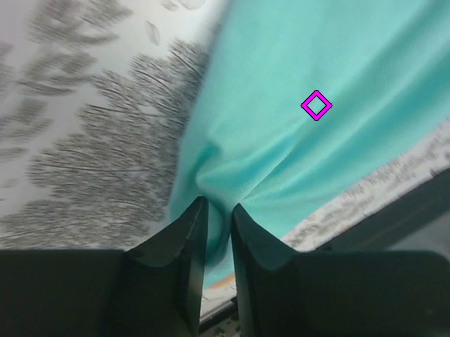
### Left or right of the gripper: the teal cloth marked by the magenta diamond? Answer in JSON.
{"value": "right"}

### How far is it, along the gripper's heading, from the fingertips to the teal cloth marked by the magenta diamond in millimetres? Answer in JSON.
{"value_mm": 45}

